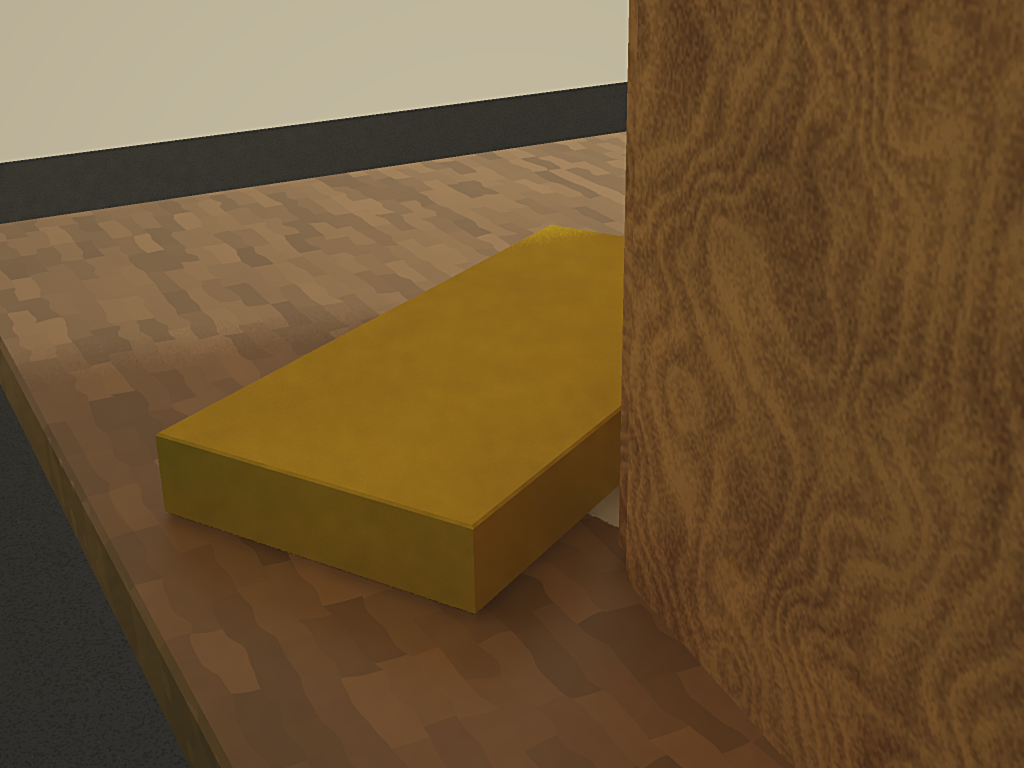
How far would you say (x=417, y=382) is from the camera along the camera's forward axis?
46.3 cm

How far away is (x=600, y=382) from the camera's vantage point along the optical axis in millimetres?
461

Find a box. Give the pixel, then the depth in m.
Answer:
(429, 428), 0.430 m

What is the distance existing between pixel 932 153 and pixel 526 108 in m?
5.062

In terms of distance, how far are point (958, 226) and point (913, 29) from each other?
36mm

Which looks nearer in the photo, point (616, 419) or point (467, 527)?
point (467, 527)

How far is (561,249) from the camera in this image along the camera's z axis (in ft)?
1.938

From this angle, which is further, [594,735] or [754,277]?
[594,735]

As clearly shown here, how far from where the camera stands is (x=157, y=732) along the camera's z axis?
71.60 inches

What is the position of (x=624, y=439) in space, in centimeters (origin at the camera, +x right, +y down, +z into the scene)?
(3.3, 1.6, 39.8)

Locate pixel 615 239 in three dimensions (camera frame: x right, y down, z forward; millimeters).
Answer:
(45, -63, 602)

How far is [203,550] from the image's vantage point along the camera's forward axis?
42.1 centimetres

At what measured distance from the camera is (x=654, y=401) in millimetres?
364

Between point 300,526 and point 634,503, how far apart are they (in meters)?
0.101

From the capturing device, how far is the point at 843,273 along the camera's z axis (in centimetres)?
27.2

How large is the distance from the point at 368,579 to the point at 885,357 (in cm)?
19.2

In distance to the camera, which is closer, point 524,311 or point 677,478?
point 677,478

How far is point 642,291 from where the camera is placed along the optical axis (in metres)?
0.360
